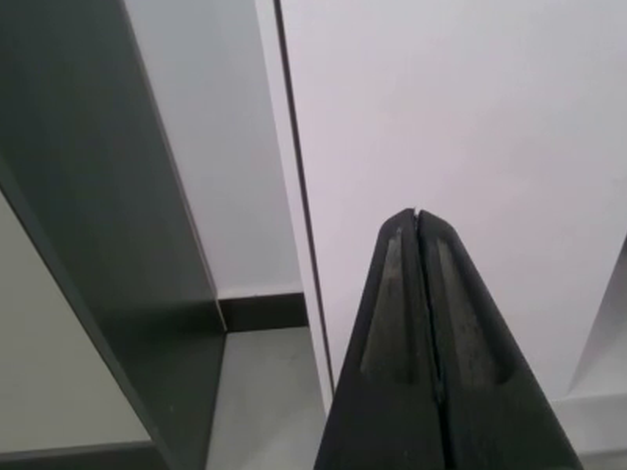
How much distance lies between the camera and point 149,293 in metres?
0.581

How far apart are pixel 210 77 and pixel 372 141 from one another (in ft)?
1.108

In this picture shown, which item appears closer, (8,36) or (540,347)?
(8,36)

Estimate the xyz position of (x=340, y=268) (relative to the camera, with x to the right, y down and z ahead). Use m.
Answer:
(0.024, 0.028, 0.421)

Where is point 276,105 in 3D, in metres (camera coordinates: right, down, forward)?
(-0.022, -0.082, 0.335)

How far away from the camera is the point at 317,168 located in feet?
1.190

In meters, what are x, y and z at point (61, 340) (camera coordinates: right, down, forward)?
(-0.217, 0.093, 0.472)

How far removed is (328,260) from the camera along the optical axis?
41.6cm

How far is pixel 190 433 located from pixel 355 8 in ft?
1.819

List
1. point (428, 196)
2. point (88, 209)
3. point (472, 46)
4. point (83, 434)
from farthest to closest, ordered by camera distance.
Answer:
point (83, 434), point (88, 209), point (428, 196), point (472, 46)

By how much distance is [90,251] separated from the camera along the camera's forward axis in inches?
18.35

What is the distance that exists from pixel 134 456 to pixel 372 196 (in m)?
0.428

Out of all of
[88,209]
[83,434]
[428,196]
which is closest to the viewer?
[428,196]

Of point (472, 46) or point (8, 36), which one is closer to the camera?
point (472, 46)

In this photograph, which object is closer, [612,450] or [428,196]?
[428,196]

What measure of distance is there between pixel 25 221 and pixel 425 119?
0.961 feet

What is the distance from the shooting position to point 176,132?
66.6cm

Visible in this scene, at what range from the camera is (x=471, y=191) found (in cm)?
37.3

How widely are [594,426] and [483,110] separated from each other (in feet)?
1.691

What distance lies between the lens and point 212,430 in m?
0.741

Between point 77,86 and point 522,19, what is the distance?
36.8cm

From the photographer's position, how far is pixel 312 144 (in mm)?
351

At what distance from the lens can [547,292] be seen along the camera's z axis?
0.437 metres
